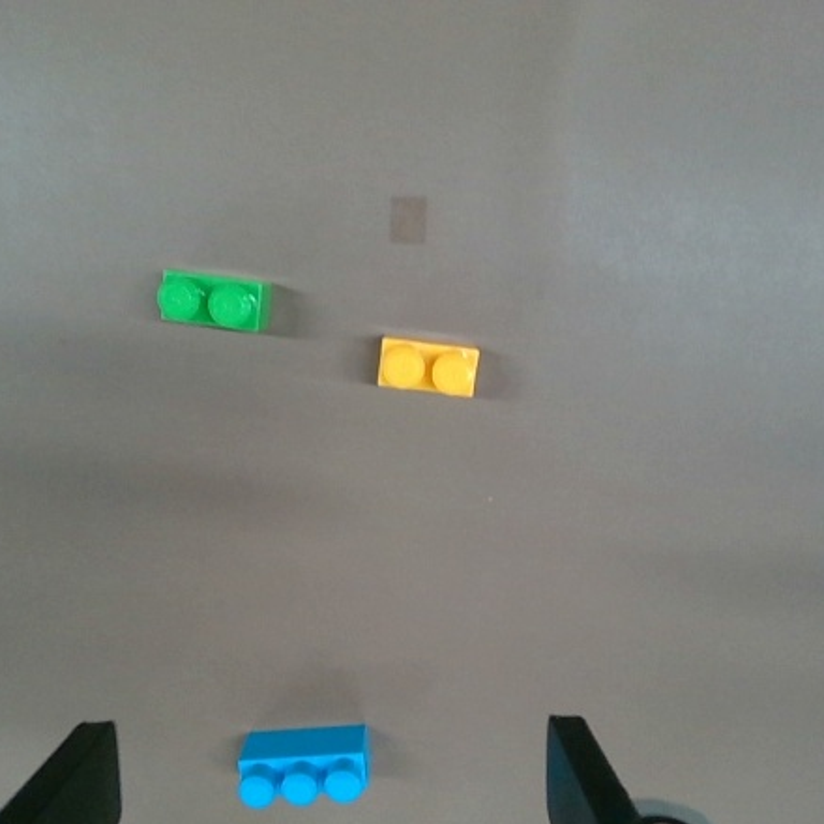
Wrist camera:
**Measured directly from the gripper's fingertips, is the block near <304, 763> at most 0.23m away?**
no

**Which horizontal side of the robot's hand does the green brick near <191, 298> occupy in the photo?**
left

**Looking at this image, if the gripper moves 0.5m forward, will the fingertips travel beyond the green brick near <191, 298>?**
yes

